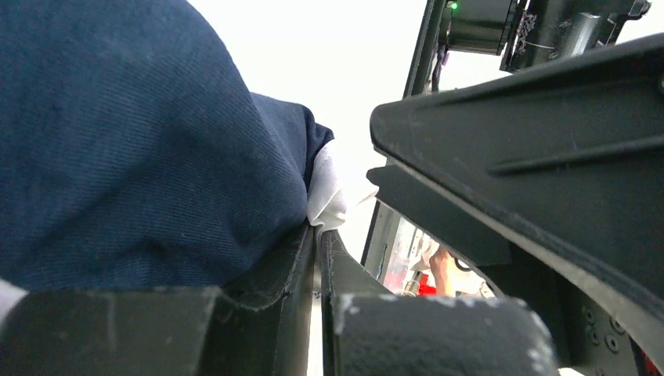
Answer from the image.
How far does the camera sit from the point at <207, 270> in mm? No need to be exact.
94 mm
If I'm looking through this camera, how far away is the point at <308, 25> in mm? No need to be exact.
120 mm
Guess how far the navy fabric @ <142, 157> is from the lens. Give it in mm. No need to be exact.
69 mm
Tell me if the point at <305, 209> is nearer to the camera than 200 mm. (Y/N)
Y
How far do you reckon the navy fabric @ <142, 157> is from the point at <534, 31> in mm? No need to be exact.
343 mm
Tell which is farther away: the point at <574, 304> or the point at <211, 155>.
the point at <574, 304>
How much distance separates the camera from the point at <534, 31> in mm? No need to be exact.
296 mm
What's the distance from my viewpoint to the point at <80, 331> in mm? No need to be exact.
31 mm
